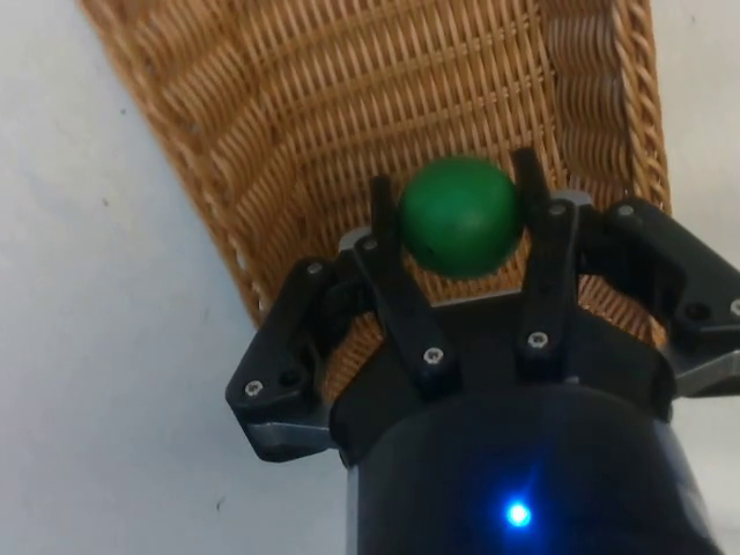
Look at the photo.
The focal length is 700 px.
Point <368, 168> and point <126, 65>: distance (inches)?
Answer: 4.7 inches
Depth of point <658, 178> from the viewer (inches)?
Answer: 11.5 inches
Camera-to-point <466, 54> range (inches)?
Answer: 12.3 inches
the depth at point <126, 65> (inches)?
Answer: 10.4 inches
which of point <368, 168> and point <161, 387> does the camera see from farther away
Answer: point <161, 387>
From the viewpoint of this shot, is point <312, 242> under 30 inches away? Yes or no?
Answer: yes
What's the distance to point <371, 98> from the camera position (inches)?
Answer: 12.6 inches
